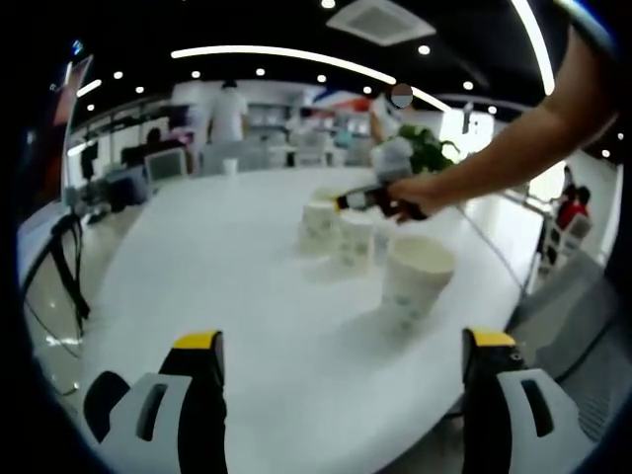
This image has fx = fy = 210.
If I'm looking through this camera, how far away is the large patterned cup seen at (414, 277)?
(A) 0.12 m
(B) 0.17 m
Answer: B
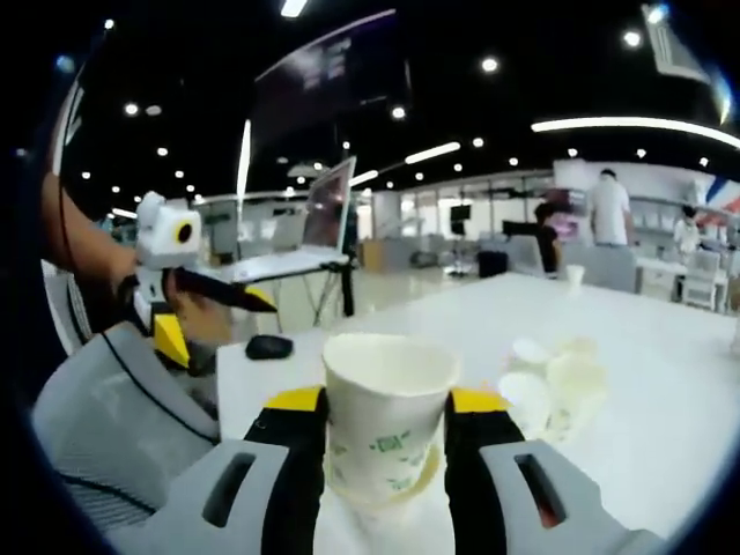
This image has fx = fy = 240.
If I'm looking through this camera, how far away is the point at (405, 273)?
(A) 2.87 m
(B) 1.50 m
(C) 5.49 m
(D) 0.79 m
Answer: C
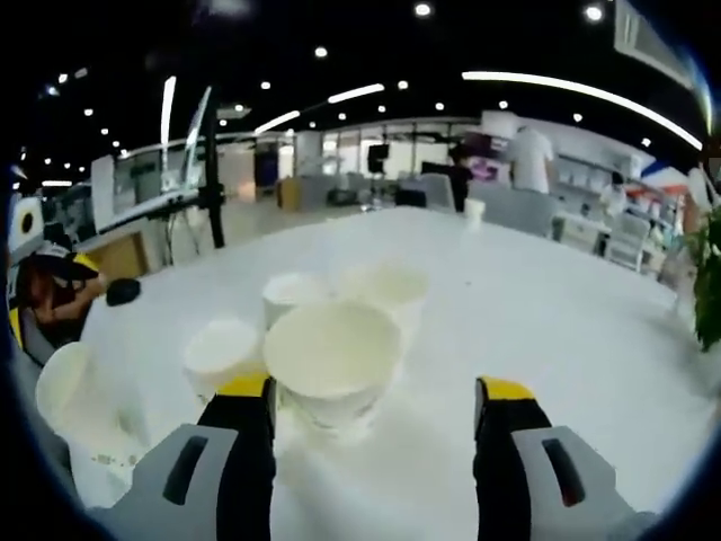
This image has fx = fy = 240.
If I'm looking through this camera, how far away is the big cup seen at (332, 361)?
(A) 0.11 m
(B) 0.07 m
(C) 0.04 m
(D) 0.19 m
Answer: A
